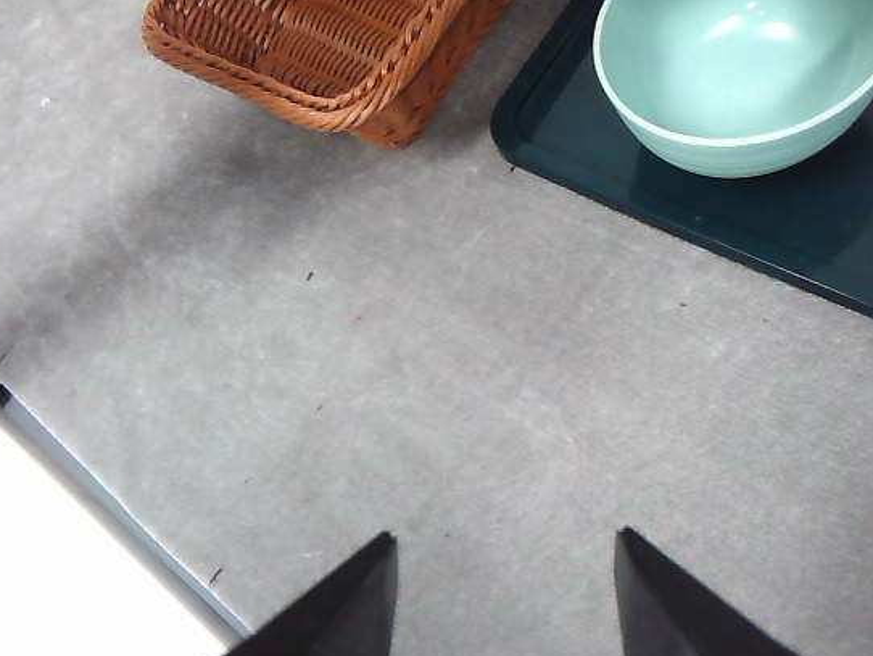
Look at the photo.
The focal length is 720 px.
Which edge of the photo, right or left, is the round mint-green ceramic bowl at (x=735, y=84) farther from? left
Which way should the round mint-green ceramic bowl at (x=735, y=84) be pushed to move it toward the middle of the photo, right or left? left
